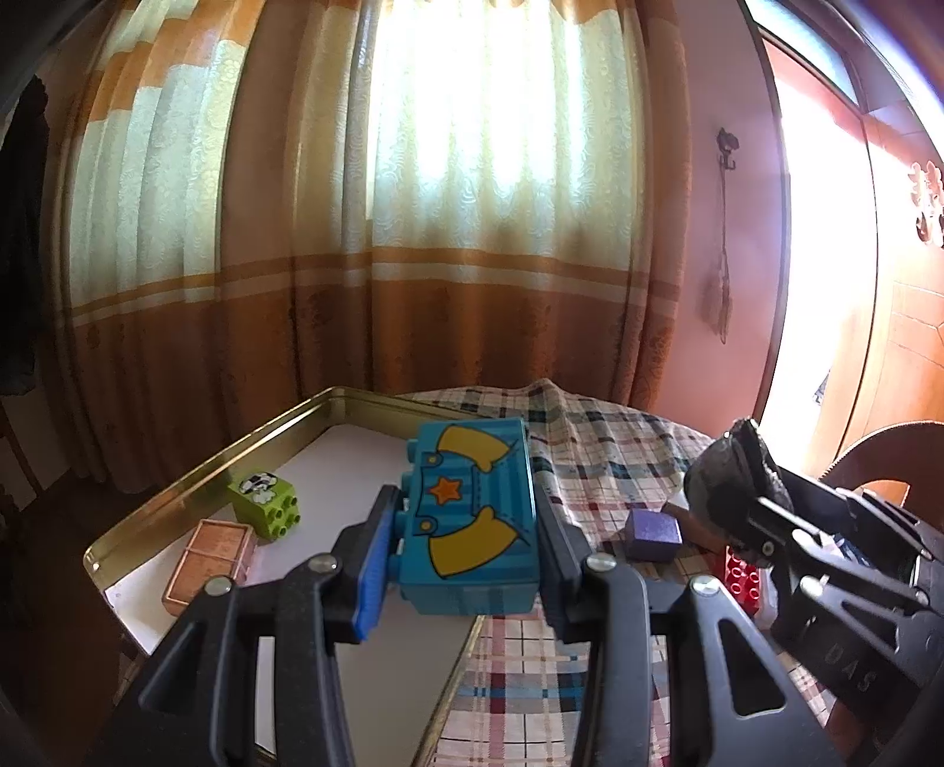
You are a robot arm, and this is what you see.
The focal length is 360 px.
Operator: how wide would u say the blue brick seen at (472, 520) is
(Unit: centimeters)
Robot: Approx. 4.2 cm.
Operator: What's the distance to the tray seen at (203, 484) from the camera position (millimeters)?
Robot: Approx. 194 mm.
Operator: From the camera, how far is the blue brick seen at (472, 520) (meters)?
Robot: Approx. 0.099 m.
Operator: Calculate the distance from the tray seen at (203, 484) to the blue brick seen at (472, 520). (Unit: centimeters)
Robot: Approx. 20.3 cm.
